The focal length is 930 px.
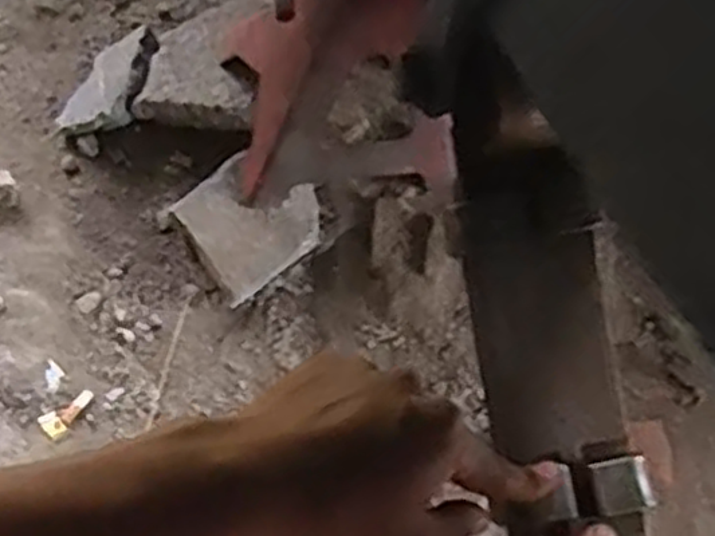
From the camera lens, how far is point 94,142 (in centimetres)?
79.7

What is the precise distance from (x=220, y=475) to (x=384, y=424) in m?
0.071

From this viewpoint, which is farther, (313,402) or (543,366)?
(543,366)

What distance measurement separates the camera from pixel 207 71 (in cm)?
79.0

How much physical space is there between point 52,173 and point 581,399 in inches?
20.55

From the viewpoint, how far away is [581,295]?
0.463m

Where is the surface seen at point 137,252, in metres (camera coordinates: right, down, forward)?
(-0.185, -0.013, 0.772)

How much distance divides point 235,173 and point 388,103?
0.532 feet

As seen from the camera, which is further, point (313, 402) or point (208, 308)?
point (208, 308)

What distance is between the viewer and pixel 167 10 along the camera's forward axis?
87.3 centimetres

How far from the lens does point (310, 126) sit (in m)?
0.693

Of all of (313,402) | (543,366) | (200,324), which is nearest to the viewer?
(313,402)

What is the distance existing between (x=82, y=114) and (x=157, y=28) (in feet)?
0.362

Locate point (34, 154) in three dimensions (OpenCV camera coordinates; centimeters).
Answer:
(-28.3, -9.9, 80.2)

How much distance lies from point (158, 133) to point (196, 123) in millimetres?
34

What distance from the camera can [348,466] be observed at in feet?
1.148

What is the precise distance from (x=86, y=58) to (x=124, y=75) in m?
0.070

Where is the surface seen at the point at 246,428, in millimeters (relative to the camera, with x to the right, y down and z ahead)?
(-43, 62, 355)

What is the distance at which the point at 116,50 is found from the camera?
825 mm

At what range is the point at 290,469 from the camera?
1.115 ft

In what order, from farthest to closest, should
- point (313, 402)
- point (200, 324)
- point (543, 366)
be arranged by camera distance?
point (200, 324) → point (543, 366) → point (313, 402)

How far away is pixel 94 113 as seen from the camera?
788 mm
